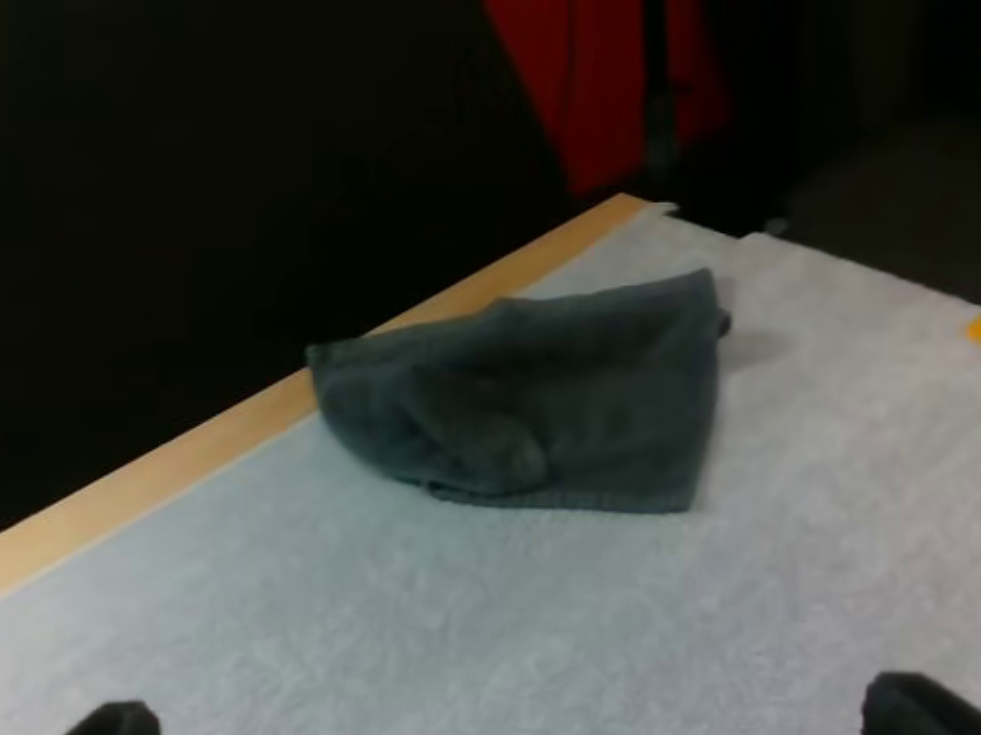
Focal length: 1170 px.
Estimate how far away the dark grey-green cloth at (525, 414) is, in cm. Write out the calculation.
Real size ≈ 22.5 cm
Endpoints: (341, 441), (718, 386)
Size in pixels = √((718 - 341)² + (441 - 386)²) = 381 px
Distance = focal length × real size / size in pixels = 1170 × 22.5 / 381 = 69.1 cm
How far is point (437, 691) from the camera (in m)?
0.547
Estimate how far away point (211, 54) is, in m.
0.994
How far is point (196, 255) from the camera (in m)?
1.062
